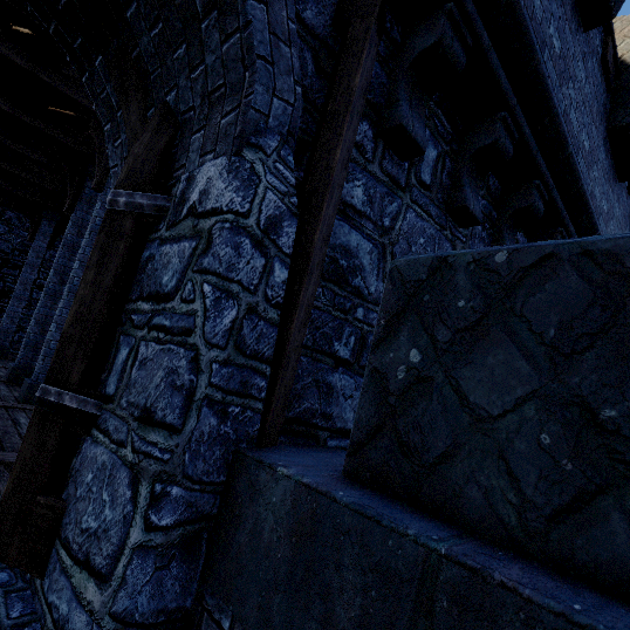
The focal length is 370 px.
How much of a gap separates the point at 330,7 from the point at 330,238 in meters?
1.29

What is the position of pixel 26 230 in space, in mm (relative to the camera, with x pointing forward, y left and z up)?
(15838, 11685, 3391)

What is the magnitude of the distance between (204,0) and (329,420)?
2328 millimetres

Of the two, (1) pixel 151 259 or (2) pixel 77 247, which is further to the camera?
(2) pixel 77 247

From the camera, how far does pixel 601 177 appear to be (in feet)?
17.2

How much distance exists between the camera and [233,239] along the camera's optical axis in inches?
64.4

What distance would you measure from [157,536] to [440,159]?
3188 millimetres

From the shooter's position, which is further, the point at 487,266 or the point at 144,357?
the point at 144,357

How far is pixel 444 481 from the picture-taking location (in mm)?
1211

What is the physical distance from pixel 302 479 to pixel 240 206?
3.76ft

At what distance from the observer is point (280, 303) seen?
176 centimetres

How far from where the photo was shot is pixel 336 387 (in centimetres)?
233

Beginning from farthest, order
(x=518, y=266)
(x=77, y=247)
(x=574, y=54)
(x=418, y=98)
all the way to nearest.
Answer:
1. (x=77, y=247)
2. (x=574, y=54)
3. (x=418, y=98)
4. (x=518, y=266)

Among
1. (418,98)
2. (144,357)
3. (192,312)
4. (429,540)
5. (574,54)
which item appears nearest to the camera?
(429,540)

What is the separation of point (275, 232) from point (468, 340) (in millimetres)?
958

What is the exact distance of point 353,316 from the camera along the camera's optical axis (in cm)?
242

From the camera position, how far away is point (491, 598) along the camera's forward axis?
790 mm

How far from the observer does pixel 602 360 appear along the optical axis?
3.35 ft

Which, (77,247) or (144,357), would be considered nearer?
(144,357)

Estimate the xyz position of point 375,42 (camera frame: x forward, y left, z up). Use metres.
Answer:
(2.27, -0.36, 1.58)

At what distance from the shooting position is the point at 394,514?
111cm

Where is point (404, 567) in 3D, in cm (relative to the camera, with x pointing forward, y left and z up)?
(94, -24, -67)

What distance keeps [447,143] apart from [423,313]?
234 cm
